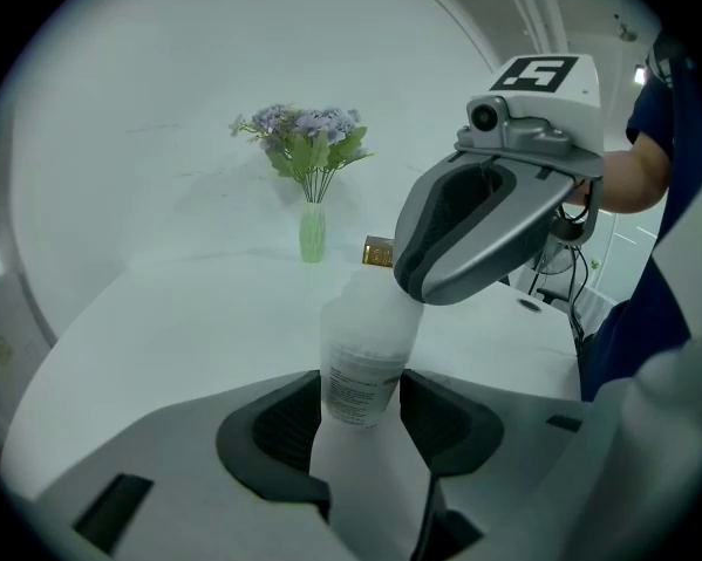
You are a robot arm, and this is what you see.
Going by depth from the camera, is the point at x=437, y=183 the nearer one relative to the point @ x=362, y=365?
No

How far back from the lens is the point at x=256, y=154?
34.3 cm

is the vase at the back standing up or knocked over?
it's standing upright on the table.

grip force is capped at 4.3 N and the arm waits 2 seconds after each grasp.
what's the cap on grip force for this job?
4.3 N

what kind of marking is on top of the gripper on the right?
a black and white square marker

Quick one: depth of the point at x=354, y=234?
58.6 cm

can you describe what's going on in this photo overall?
a gripper in the foreground is holding a whitish, see-through plastic container over a white table, while a second gripper reaches in from the right. a vase of purple flowers and a small gold and brown box sit further back against a pale wall. someone in dark blue is partly visible at the right edge.

